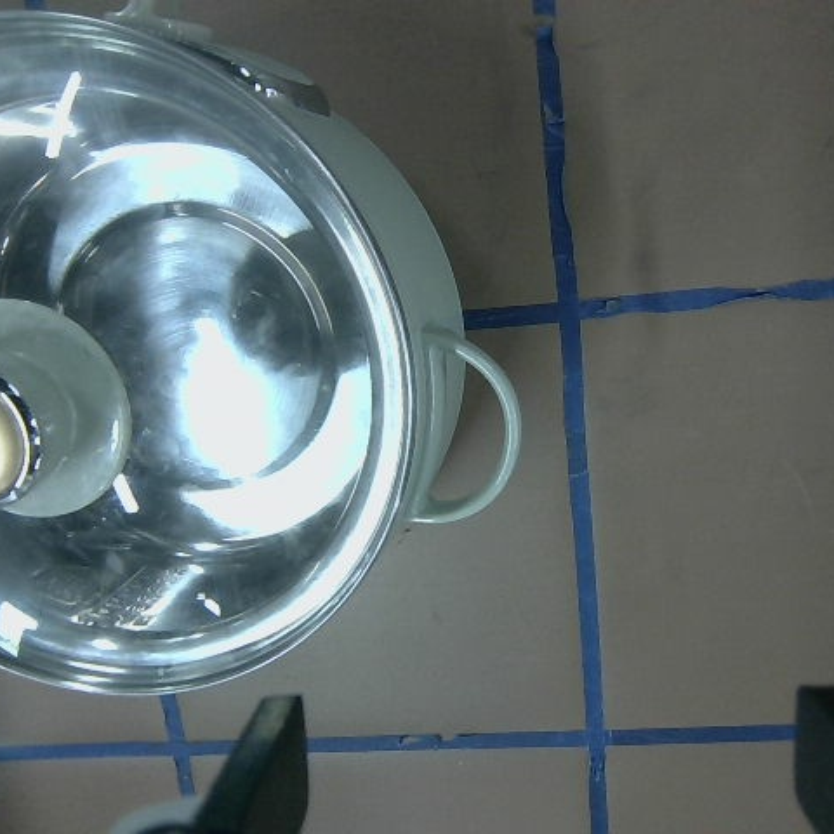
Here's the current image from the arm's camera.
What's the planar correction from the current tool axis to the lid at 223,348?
left: 5.0 inches, up: 2.8 inches
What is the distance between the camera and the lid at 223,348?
13.7 inches
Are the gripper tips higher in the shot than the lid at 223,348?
no
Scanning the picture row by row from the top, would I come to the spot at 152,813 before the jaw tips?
no
